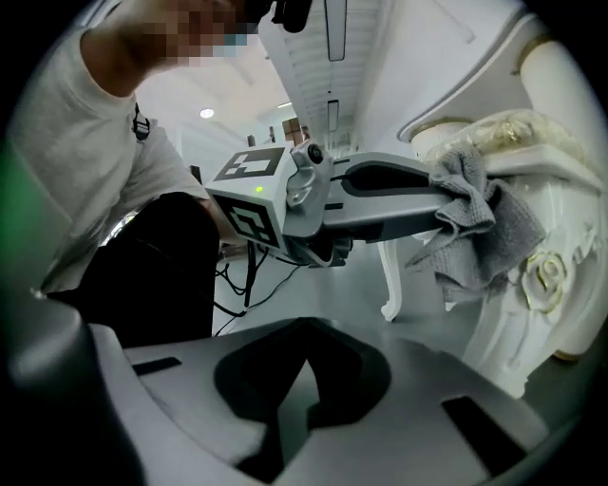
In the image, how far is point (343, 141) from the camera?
353.7 cm

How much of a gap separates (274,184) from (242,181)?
0.028 meters

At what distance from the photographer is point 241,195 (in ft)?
0.338

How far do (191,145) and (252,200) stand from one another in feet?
8.515

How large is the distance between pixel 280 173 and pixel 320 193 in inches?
1.59

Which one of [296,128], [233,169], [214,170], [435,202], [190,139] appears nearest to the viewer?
[435,202]

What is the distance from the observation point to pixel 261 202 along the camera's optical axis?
0.103m

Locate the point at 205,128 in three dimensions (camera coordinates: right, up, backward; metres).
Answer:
(-1.682, 1.958, -1.686)

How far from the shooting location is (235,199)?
0.355 ft

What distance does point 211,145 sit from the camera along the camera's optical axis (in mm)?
1863

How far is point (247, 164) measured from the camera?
11.6cm

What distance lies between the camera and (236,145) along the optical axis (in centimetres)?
250.9

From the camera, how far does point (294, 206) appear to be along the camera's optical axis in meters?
0.120

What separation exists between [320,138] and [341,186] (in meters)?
4.248

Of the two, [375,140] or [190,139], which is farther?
[375,140]

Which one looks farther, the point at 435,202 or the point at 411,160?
the point at 411,160

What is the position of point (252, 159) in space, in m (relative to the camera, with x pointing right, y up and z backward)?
(-0.051, 0.081, -0.118)
